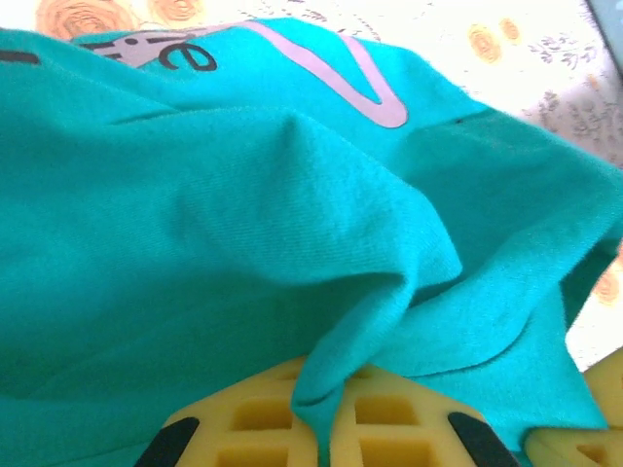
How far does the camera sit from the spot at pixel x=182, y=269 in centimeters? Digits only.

9.1

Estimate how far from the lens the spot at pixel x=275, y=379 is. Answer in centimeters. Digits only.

7.8

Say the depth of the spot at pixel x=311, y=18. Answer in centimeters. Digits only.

21.8

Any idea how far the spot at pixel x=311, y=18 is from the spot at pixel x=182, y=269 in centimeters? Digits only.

18.6

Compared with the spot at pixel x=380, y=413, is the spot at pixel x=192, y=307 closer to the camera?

no

